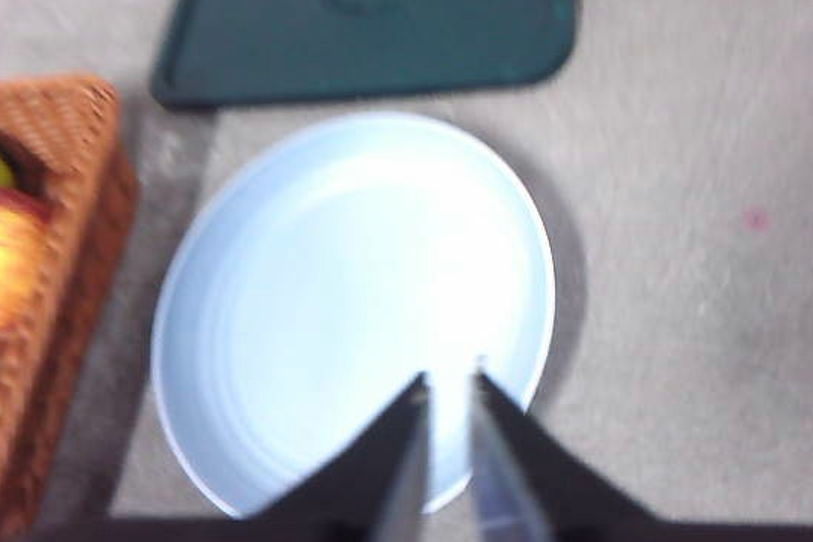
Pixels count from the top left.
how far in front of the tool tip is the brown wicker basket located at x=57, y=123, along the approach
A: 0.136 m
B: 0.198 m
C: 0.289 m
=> C
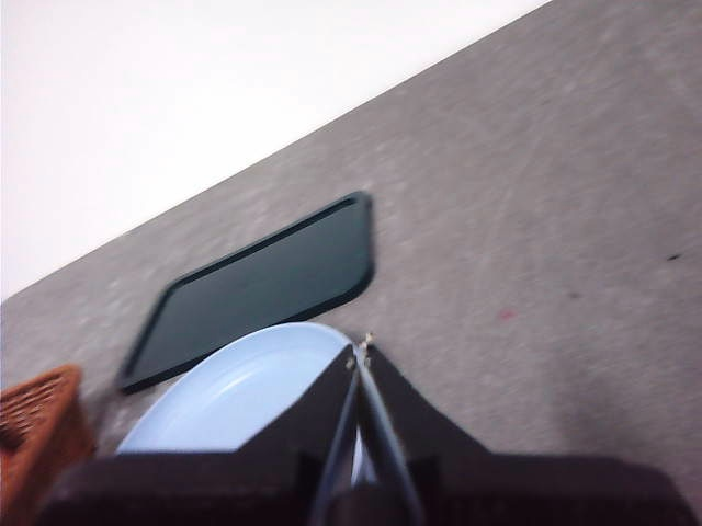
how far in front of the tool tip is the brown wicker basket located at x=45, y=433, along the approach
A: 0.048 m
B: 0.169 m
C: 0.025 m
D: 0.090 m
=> B
